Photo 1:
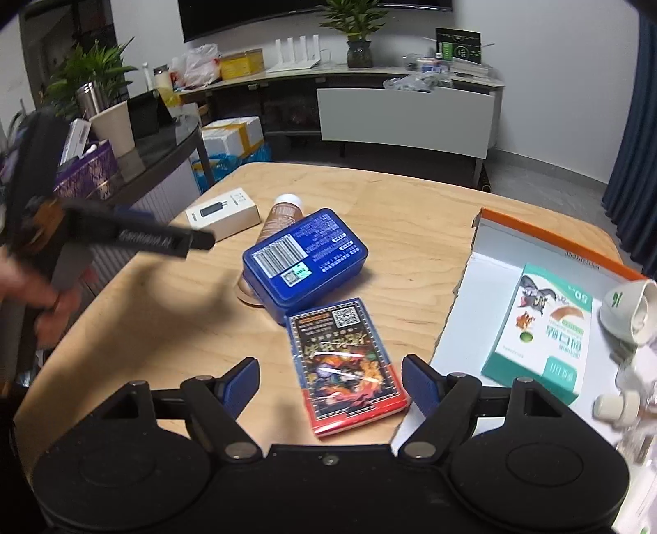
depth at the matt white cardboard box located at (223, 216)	31.1 centimeters
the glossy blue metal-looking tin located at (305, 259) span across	6.2 centimeters
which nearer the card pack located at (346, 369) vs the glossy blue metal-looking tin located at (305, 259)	The card pack
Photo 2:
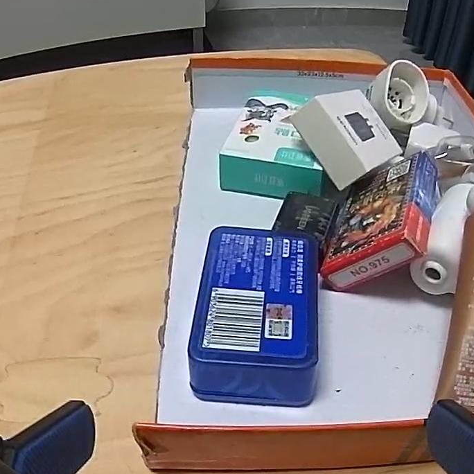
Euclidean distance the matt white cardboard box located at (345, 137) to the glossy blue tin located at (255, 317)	13.6 centimeters
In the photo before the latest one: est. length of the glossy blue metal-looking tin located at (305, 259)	9.3 centimeters
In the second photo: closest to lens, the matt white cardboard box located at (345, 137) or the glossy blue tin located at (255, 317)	The glossy blue tin
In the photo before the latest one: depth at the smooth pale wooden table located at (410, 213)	33.0 centimeters
